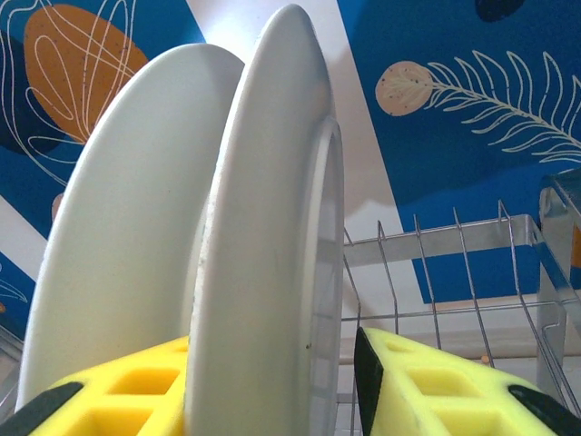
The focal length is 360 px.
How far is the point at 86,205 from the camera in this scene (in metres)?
0.080

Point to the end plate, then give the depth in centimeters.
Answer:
[272, 182], 7.5 centimeters

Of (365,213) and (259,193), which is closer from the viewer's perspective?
(259,193)

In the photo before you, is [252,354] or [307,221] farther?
[307,221]

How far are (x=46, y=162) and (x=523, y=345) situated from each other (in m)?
0.710

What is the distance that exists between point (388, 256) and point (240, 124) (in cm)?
26.6

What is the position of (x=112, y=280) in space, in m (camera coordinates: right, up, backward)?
(-0.042, -0.015, -0.083)

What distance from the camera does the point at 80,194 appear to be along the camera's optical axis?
80 millimetres

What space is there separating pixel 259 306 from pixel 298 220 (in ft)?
0.084

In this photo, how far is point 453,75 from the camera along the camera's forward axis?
30.7 centimetres

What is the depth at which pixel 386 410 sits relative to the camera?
0.068 metres

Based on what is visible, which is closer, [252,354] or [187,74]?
[252,354]

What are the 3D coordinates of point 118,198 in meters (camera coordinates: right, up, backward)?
(-0.042, 0.005, -0.088)

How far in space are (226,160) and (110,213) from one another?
40 millimetres

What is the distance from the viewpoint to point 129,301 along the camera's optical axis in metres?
0.086

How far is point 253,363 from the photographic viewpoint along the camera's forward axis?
0.065 metres

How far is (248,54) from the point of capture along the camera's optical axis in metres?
0.328

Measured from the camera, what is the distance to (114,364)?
0.234 feet
